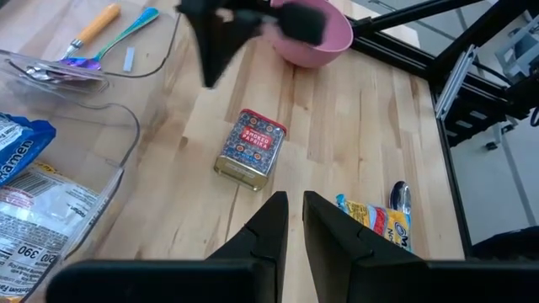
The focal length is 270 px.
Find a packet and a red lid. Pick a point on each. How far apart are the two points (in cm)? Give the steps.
Packet: at (388, 221), depth ≈ 35.0 cm
Red lid: at (278, 124), depth ≈ 35.1 cm
Gap in the image plane ≈ 18.9 cm
Depth gap = 35.1 - 35.0 = 0.1 cm
Total distance = √(gap in the image plane² + depth gap²) = √(18.9² + 0.1²) = 18.9 cm
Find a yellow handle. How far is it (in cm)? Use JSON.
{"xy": [109, 13], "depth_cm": 40.0}
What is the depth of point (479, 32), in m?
0.507
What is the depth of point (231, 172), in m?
0.327
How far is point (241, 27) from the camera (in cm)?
24.0
